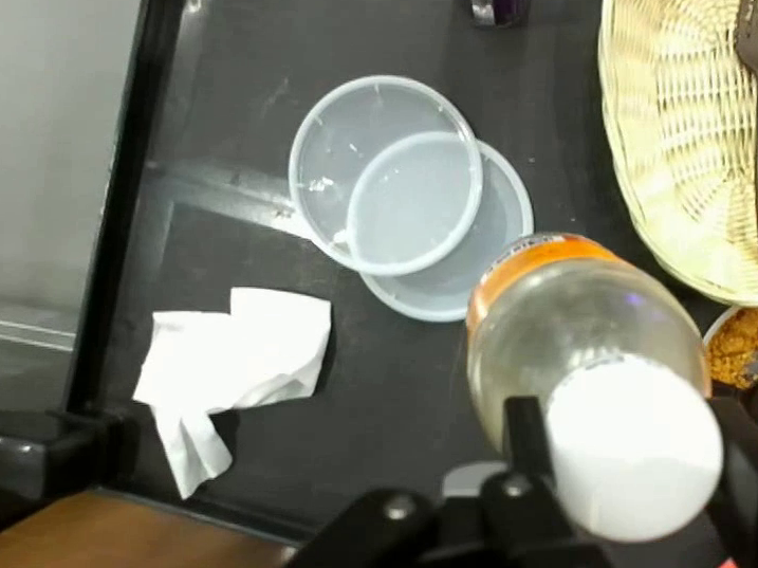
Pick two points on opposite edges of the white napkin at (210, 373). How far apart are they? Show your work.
Actual size ≈ 12.9 cm
Endpoints: (156, 422), (299, 294)
Apparent size = √((299 − 156)² + (422 − 294)²) = 192 px
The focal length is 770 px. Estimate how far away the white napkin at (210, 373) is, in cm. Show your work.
Depth = focal length × actual size / apparent size = 770 × 12.9 / 192 = 51.7 cm
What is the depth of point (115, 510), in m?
0.630
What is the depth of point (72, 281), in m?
1.375
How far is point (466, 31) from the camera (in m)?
0.479
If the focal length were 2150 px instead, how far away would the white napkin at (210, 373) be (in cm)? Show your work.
Depth = focal length × actual size / apparent size = 2150 × 12.9 / 192 = 144.5 cm
